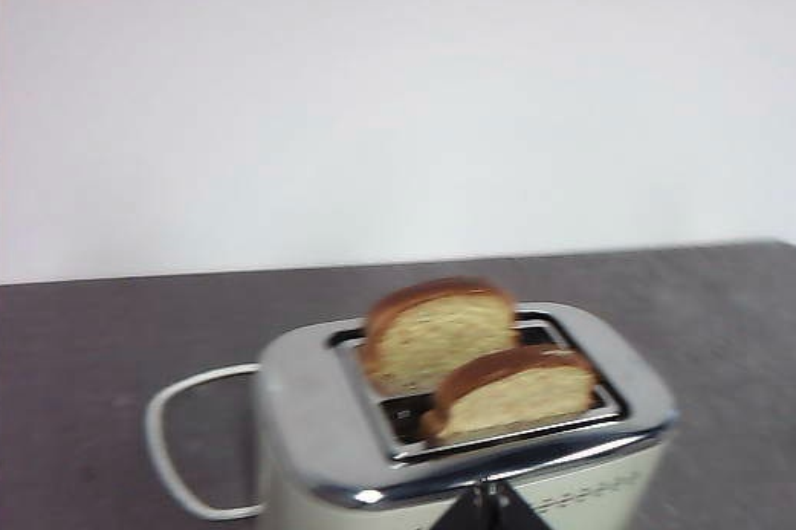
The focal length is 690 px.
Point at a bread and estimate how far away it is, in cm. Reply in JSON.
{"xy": [517, 387], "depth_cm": 38.0}
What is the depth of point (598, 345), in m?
0.481
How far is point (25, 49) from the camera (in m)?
0.573
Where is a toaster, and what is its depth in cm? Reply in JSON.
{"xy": [353, 486], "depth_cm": 34.2}
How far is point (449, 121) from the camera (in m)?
0.787
